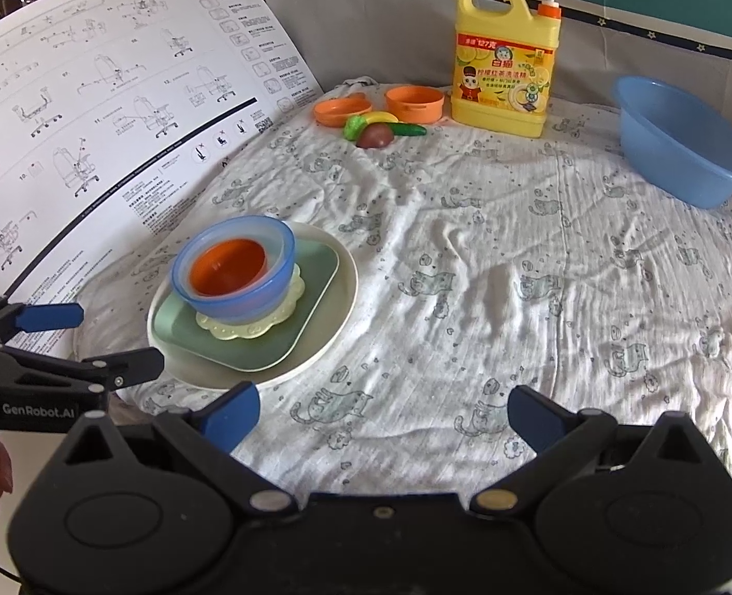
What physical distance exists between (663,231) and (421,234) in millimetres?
307

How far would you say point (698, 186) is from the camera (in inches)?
14.01

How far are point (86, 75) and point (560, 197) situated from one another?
695 mm

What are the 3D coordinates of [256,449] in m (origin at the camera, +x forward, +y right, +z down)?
(0.237, -0.074, 0.101)

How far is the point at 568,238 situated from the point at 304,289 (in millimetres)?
271

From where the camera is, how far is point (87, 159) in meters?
0.401

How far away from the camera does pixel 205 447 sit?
71 millimetres

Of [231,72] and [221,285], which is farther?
[231,72]

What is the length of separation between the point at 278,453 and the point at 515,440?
15.5cm

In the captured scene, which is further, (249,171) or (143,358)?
(249,171)

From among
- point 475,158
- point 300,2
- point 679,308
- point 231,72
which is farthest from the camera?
point 300,2

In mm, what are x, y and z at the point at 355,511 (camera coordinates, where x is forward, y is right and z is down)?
(54, -2, 34)

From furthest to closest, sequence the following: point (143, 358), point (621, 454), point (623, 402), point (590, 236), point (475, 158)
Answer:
point (475, 158)
point (590, 236)
point (623, 402)
point (143, 358)
point (621, 454)

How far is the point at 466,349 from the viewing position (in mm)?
283

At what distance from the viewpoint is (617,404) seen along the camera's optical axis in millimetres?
237

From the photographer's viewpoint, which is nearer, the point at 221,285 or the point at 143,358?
the point at 143,358

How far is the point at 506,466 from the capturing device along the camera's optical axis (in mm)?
215

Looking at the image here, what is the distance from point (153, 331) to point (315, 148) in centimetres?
34.3

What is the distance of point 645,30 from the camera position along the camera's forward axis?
0.390 m

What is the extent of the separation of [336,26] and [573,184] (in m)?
0.583

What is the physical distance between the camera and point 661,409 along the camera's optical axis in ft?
0.738

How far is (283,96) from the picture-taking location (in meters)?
0.670

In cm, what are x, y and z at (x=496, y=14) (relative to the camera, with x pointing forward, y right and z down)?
(40.5, 17.6, -39.2)
